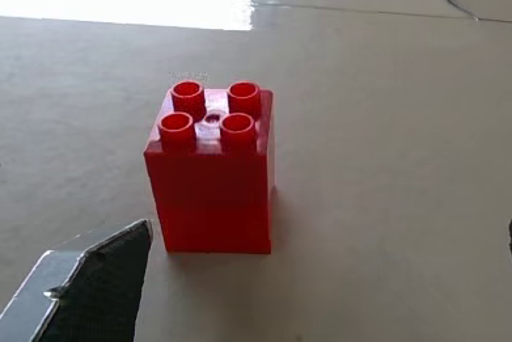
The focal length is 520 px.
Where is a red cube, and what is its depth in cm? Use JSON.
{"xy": [211, 171], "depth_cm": 13.6}
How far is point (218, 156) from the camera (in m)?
0.133
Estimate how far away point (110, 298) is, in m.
0.081
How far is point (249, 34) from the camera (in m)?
0.252
